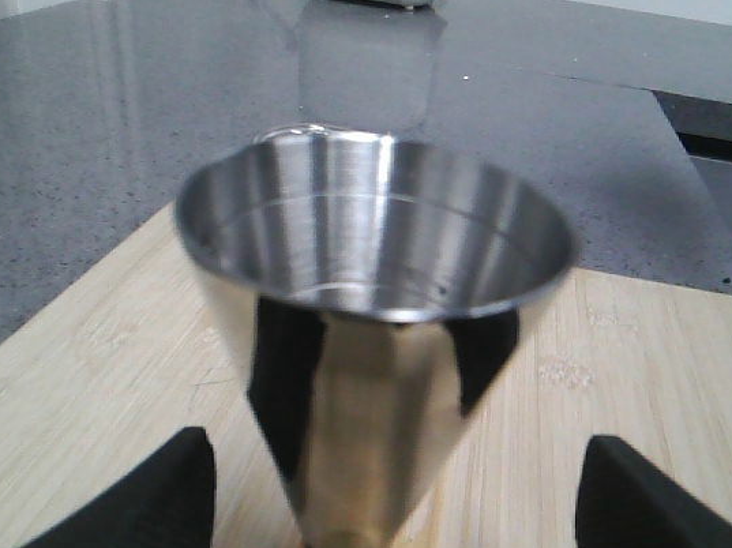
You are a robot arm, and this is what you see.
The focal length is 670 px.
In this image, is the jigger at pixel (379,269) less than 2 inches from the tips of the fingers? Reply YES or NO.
YES

